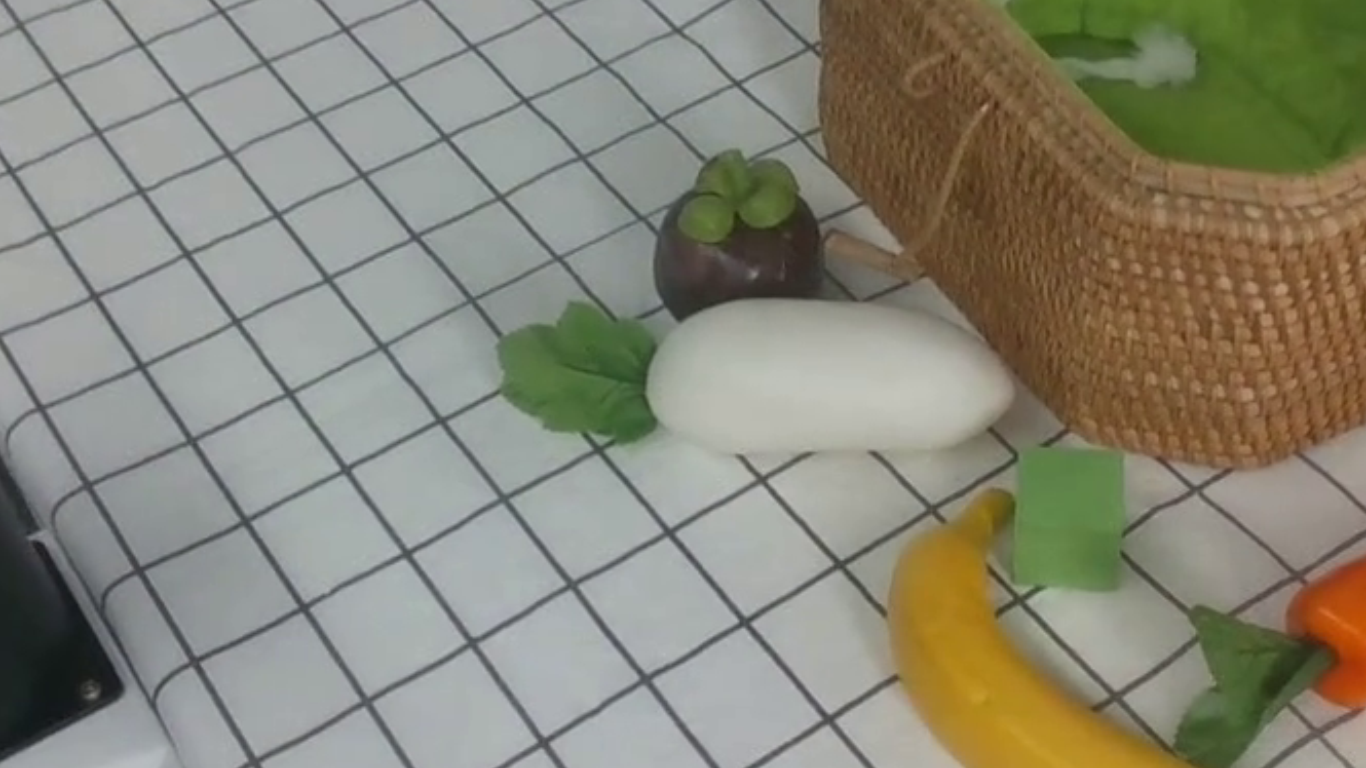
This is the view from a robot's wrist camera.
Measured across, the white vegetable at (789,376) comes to 5.2 centimeters.
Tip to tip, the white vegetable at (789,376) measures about 12.7 centimeters.
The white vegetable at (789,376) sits 64.3 centimeters from the camera.
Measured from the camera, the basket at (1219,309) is 59.3 centimeters away.
